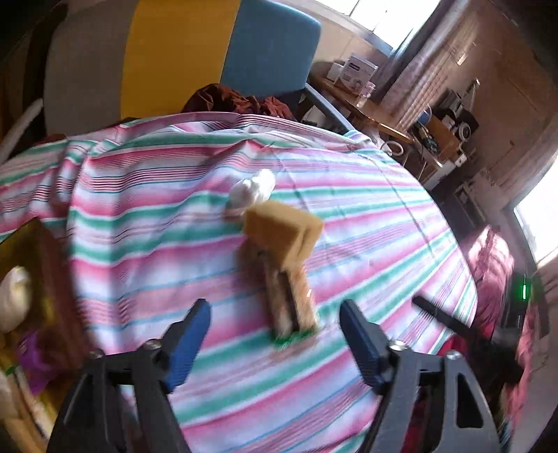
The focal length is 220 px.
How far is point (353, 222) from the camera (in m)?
0.36
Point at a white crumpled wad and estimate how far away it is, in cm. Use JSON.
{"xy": [253, 189], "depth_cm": 26.9}
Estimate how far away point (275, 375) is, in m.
0.19
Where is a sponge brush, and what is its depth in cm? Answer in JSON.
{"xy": [284, 258], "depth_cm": 23.1}
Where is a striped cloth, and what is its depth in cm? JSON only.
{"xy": [366, 222], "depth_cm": 37.9}
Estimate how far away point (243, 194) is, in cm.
26.9
